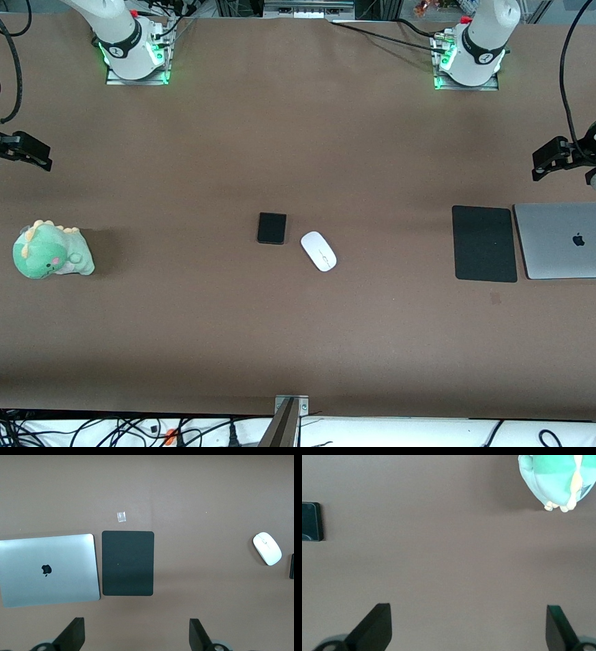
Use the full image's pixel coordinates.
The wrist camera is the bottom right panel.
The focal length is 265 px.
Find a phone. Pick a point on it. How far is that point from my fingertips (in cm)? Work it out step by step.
Where the fingertips would meet: pixel (471, 611), depth ≈ 16.4 cm
Phone: pixel (303, 521), depth ≈ 55.8 cm
Ahead = object depth − fingertip depth = 55.8 − 16.4 = 39.4 cm
Right of the fingertips ≈ -38.5 cm
Down from the fingertips ≈ -4.7 cm
Total distance = √(ahead² + right² + down²) = √(39.4² + (-38.5)² + (-4.7)²) = 55.3 cm
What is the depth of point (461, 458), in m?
0.544
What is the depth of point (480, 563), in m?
0.589
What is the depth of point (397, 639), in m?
0.629
